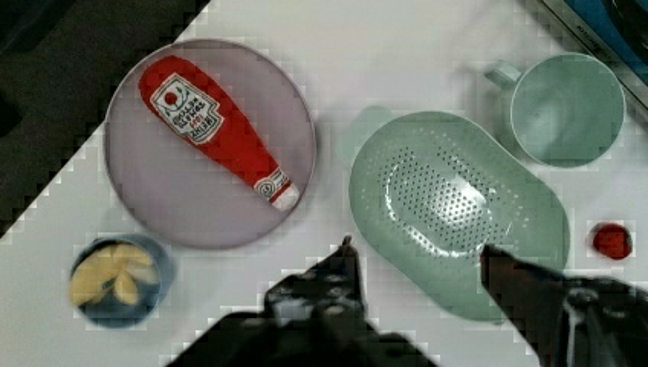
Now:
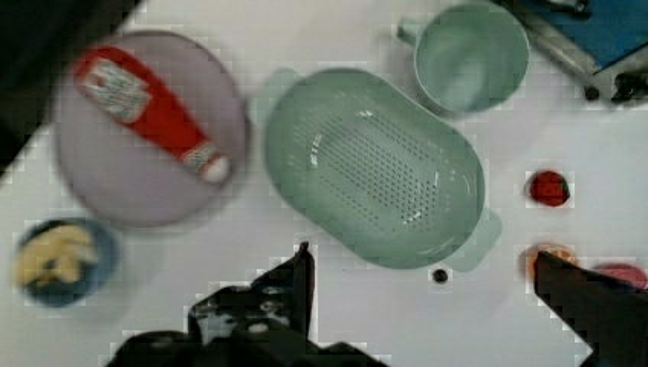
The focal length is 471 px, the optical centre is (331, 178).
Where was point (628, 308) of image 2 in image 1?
on the gripper
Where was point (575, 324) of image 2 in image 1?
on the gripper
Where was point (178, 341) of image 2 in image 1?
on the gripper
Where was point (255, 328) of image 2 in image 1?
on the gripper
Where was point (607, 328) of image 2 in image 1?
on the gripper
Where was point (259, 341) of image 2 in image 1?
on the gripper
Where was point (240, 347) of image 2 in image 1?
on the gripper
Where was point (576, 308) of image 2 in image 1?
on the gripper
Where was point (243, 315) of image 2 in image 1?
on the gripper
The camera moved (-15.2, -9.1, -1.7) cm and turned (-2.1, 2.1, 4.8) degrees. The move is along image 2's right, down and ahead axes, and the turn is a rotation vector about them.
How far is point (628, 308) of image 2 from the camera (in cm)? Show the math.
Match in image 1: it moves with the camera, so can't triangulate
Depth by eye: about 12.0 cm
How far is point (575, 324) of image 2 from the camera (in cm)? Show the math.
Match in image 1: it moves with the camera, so can't triangulate
Depth by eye: about 14.6 cm
